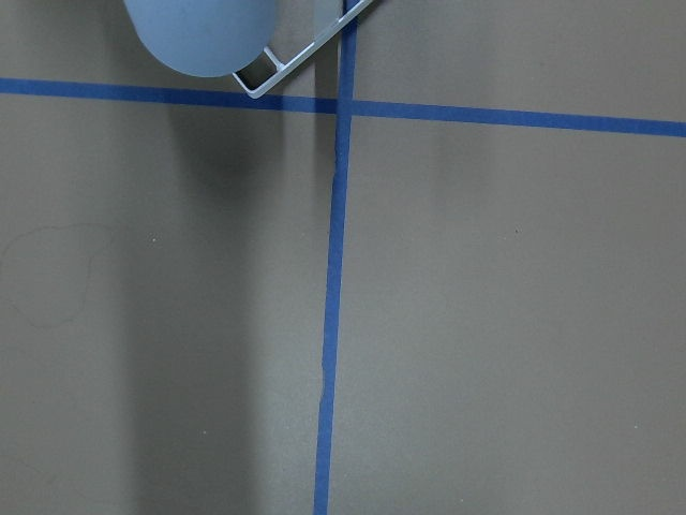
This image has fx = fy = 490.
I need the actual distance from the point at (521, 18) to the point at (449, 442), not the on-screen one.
30.5 centimetres
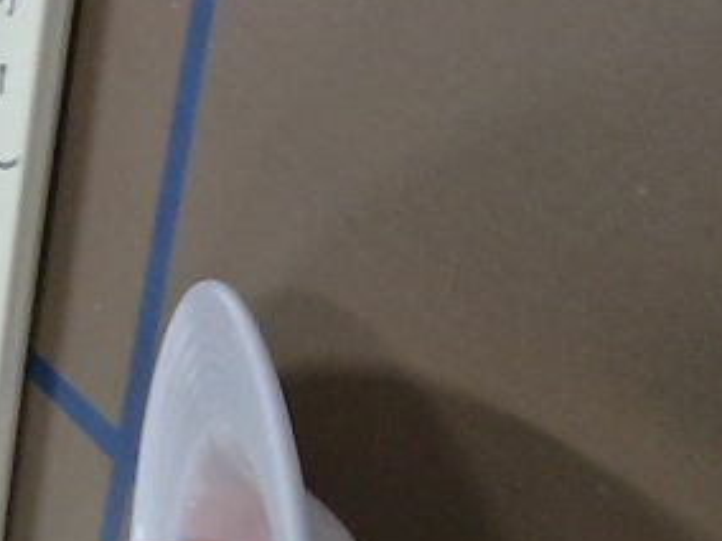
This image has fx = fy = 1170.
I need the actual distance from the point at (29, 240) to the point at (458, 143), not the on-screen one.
18.0 centimetres
